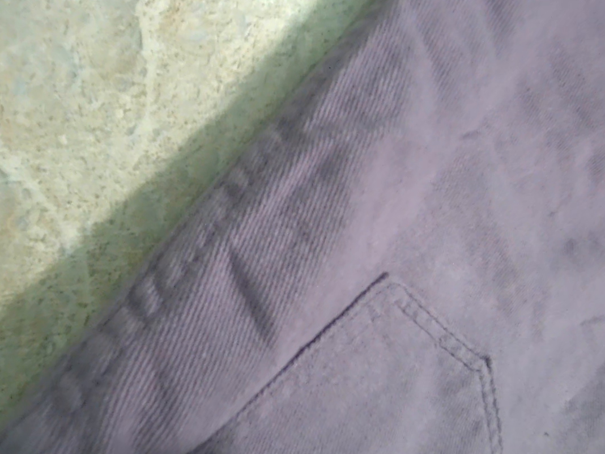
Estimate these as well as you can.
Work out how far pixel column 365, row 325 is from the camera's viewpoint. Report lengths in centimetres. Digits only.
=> 12.4
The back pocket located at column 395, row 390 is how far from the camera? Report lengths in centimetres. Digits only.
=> 13.2
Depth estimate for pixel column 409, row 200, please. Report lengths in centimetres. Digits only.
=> 13.1
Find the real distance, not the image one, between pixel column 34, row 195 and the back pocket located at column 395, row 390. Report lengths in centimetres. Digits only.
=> 12.4
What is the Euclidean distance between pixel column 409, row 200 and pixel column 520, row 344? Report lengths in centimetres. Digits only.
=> 8.7
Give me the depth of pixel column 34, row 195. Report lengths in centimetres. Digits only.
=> 8.8
